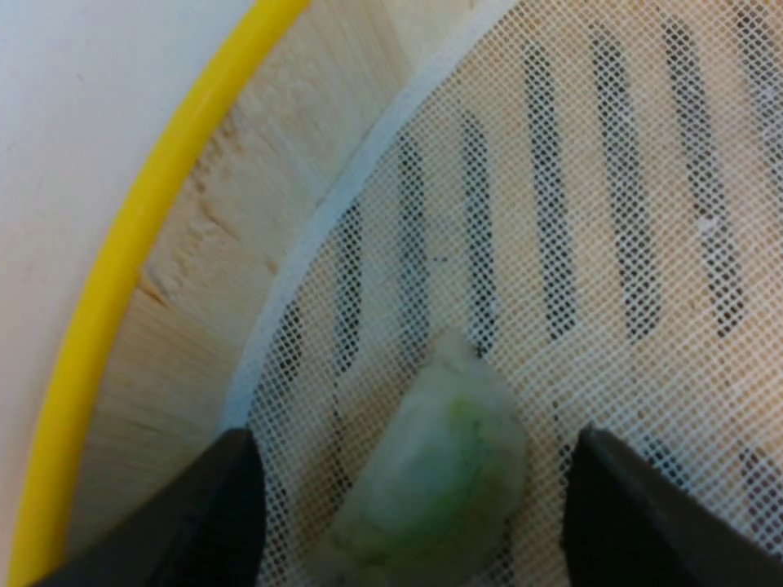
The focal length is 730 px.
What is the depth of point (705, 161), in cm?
13.7
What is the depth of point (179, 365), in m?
0.130
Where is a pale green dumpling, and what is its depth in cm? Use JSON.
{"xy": [414, 532], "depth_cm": 12.5}
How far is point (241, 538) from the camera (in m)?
0.104
